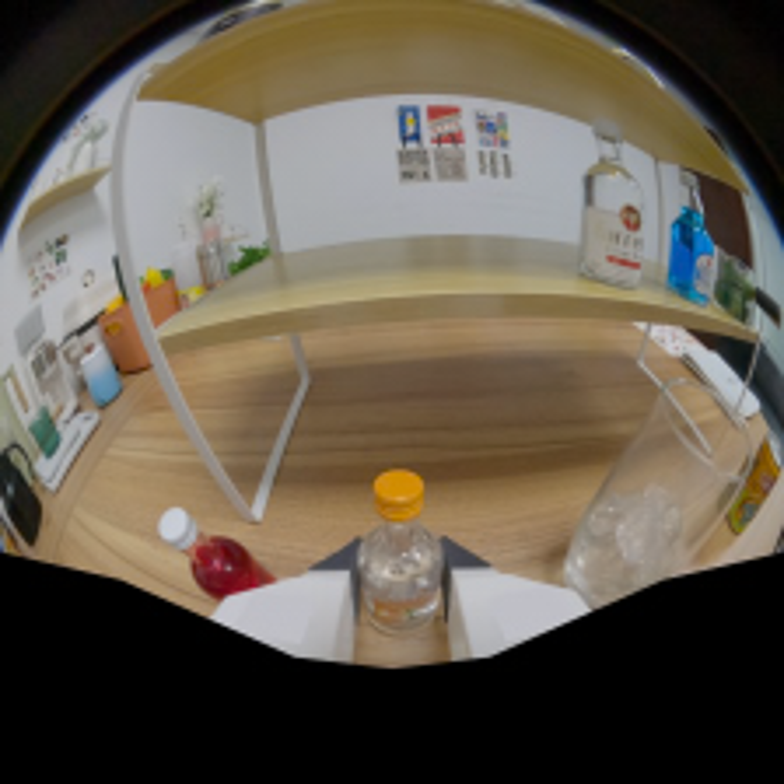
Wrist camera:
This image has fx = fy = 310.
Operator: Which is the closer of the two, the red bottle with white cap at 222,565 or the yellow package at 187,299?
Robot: The red bottle with white cap
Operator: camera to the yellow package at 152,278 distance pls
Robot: 44cm
